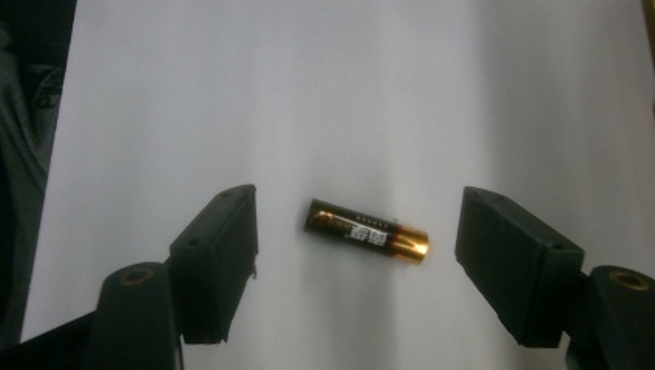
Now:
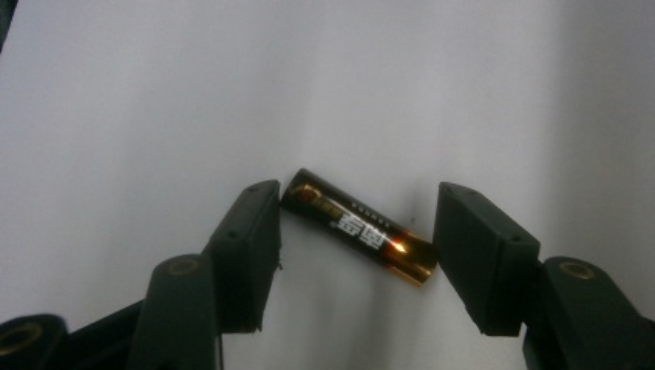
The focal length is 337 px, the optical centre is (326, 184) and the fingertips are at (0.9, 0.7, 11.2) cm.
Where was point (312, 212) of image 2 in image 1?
[330, 231]
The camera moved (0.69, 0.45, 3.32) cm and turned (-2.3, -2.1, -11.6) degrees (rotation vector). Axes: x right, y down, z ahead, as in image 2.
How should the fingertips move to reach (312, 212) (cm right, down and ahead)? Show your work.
In image 1: (330, 231)
Lens distortion: small
Corrected for the turn = (330, 231) rotated by (2.3, 2.1, 11.6) degrees = (334, 218)
Disparity in x = 334 - 312 = 22 px
Pixels from centre = 334 - 326 = 8 px
Depth = (focal length * move right - pixels from centre * move ahead) / disparity = (337 * 0.69 - 8 * 3.32) / 22 = (232.53 - 26.56) / 22 = 205.97 / 22 = 9.4 cm
Right of the camera = (x - centre x) * depth / focal length = (312 - 326) * 9.4 / 337 = -0.4 cm
Down from the camera = (y - centre y) * depth / focal length = (212 - 184) * 9.4 / 337 = 0.8 cm
Offset = (right, down, depth) - fingertips = (-0.4, 0.8, 9.4) - (0.9, 0.7, 11.2) = (-1.3, 0.1, -1.8) cm
Between the fingers? yes
